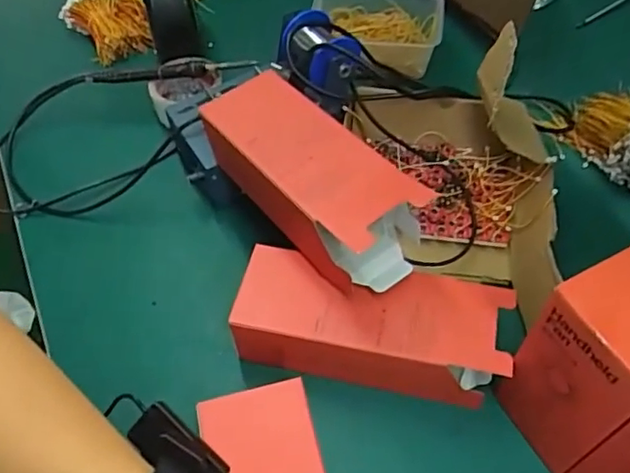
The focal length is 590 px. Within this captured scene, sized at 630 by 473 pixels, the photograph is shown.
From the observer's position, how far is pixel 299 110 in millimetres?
529

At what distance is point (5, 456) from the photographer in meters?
0.316

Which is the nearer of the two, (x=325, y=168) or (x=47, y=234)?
(x=325, y=168)

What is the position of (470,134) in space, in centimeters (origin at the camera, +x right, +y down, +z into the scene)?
(17.2, -11.2, 65.2)

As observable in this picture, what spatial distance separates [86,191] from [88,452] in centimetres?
40.1

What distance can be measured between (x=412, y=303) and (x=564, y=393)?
14.4 cm

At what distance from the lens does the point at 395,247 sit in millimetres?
522

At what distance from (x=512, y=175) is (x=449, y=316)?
0.207m

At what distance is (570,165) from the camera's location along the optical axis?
0.671 meters

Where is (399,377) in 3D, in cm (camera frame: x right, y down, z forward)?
(7.3, 12.1, 50.6)

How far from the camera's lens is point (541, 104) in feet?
2.408

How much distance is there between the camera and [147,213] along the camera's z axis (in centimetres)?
66.2

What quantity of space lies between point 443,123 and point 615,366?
0.360 meters

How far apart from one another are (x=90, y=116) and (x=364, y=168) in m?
0.413

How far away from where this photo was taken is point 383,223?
1.712 ft

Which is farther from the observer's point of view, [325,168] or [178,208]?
[178,208]

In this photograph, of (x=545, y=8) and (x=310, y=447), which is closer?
(x=310, y=447)

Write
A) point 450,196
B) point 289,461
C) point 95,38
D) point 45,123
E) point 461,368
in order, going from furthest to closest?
1. point 95,38
2. point 45,123
3. point 450,196
4. point 461,368
5. point 289,461

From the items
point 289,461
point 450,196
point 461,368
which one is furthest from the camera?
point 450,196

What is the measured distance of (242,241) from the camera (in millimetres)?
650

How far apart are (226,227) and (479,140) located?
298 millimetres

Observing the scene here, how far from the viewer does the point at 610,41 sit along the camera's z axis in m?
0.864

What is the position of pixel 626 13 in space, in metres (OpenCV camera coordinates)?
(0.441, -0.317, 0.835)
